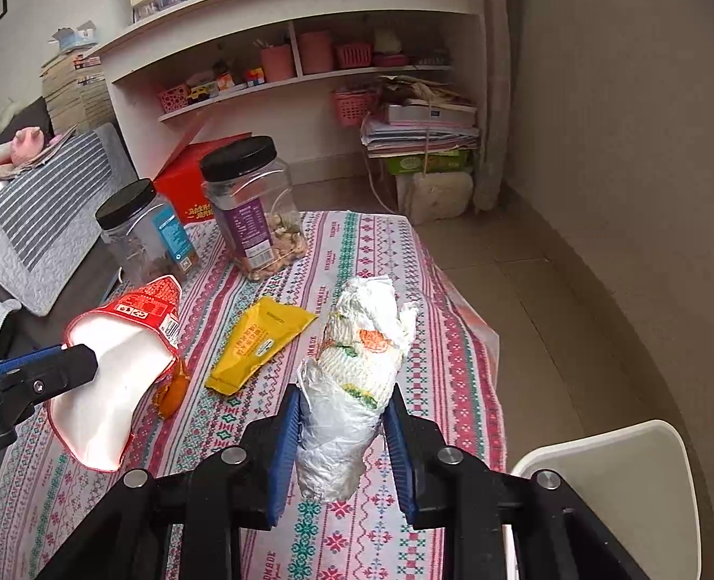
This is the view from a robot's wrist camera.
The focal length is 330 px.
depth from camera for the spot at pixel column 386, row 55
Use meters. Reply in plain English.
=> Along the camera's viewing axis, the spot at pixel column 386, row 55 is 0.825 meters out.
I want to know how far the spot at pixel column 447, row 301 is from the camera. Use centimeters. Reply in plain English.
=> The camera sees the spot at pixel column 447, row 301 at a depth of 39.8 centimeters.
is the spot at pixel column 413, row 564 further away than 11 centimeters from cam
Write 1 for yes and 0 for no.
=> 1
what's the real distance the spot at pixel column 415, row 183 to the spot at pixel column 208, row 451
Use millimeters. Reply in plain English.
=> The segment joining the spot at pixel column 415, row 183 and the spot at pixel column 208, row 451 has a length of 808 millimeters.
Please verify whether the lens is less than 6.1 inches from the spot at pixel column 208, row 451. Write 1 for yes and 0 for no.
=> 0
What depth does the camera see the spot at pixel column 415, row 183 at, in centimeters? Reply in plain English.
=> Seen from the camera, the spot at pixel column 415, row 183 lies at a depth of 86.3 centimeters.
